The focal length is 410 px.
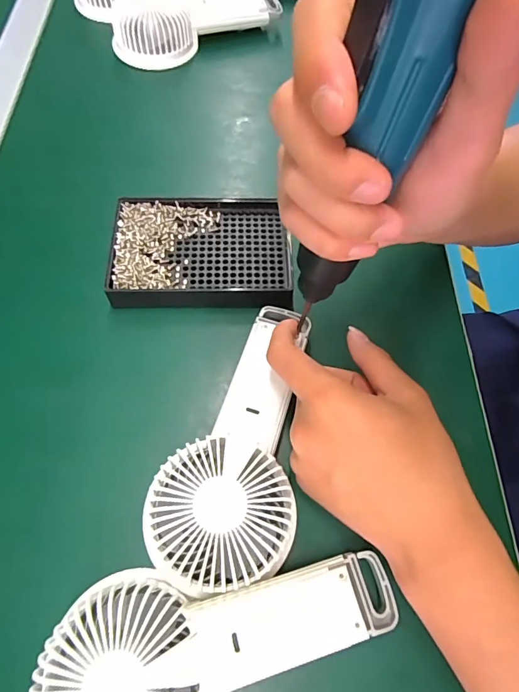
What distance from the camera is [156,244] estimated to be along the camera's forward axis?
0.318 metres

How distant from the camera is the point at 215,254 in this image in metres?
0.319

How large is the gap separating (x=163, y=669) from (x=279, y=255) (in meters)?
0.264

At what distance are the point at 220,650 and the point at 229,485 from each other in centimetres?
7.6

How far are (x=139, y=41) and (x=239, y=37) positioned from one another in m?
0.111

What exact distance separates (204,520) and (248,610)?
0.049 m

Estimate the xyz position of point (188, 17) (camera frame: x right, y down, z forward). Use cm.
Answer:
(-7.3, -33.8, 42.1)

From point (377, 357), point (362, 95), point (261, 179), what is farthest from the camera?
point (261, 179)

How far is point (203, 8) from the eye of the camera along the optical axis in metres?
0.426

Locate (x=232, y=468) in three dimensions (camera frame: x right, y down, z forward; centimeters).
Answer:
(-1.5, 6.9, 23.0)

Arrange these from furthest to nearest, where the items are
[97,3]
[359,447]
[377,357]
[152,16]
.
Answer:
[97,3] > [152,16] > [377,357] > [359,447]

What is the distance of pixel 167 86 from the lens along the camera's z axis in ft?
1.365

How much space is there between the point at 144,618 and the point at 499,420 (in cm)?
30.1

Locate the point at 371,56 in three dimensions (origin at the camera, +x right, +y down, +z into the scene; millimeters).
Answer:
(33, -87, 123)

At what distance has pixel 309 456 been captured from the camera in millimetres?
218

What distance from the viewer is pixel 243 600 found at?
0.688 ft

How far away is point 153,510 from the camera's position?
24.0 centimetres

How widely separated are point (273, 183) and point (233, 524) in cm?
28.0

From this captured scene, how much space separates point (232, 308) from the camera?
1.039 feet

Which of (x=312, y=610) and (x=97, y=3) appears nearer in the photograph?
(x=312, y=610)

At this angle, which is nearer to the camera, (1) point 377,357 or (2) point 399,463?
(2) point 399,463

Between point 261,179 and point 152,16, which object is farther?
point 152,16

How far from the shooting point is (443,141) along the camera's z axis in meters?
0.145
